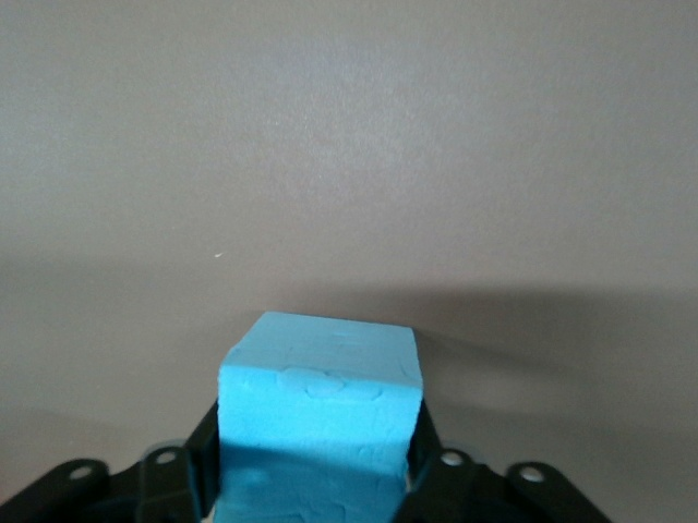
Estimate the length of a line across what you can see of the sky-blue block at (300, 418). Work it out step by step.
Real size ≈ 6.0 cm
Endpoints: (218, 417), (414, 421)
Apparent size = √((414 - 218)² + (421 - 417)²) = 196 px
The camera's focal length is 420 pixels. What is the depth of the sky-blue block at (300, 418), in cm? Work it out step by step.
Distance from the camera = focal length · real size / apparent size = 420 · 6.0 / 196 = 12.9 cm
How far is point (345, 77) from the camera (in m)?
0.175
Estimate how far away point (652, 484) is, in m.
0.167
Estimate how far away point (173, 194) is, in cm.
19.5
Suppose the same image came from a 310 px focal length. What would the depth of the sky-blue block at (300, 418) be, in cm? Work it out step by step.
Distance from the camera = focal length · real size / apparent size = 310 · 6.0 / 196 = 9.5 cm
